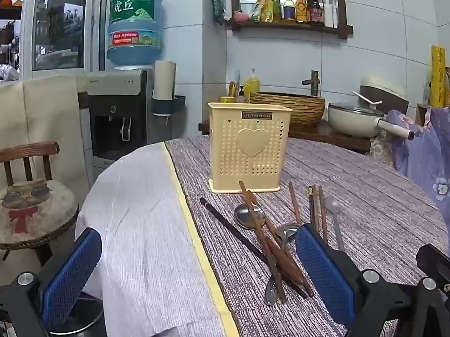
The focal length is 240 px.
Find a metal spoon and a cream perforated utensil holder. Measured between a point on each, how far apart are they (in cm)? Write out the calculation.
Metal spoon: at (333, 206), depth ≈ 35.6 cm
Cream perforated utensil holder: at (248, 135), depth ≈ 39.2 cm
Gap in the image plane ≈ 18.8 cm
Depth gap = 39.2 − 35.6 = 3.6 cm
Straight-line distance = √(gap in the image plane² + depth gap²) = √(18.8² + 3.6²) = 19.1 cm
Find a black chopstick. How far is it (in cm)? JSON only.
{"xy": [211, 209], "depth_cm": 36.6}
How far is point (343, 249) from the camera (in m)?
0.26
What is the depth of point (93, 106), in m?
1.02
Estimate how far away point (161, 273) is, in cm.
23.9
